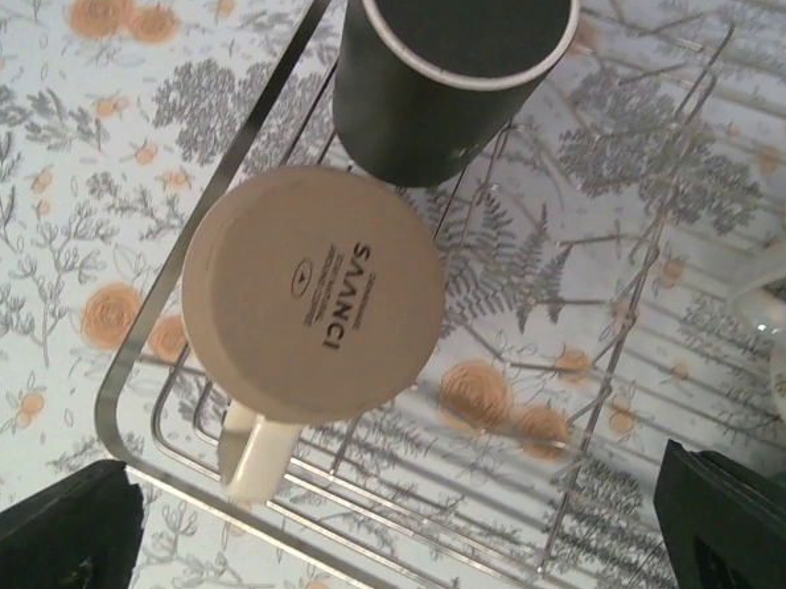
Q1. To drag a selection box from the center of the cream mug at [312, 267] to the center of the black mug at [460, 29] in top-origin pixel coordinates, would the y displacement be negative or positive? Answer in JSON.
A1. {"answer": "negative"}

Q2. Going by the picture, should the dish rack at [596, 222] be shifted left or right to make it less off-centre? Answer in JSON.
A2. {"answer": "left"}

Q3. Would pulling the cream mug at [312, 267] toward the black mug at [460, 29] mean dragging it to the right in the image? Answer in JSON.
A3. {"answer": "yes"}

Q4. Pushing the black mug at [460, 29] over toward the cream mug at [312, 267]: right or left, camera view? Answer in JSON.
A4. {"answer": "left"}

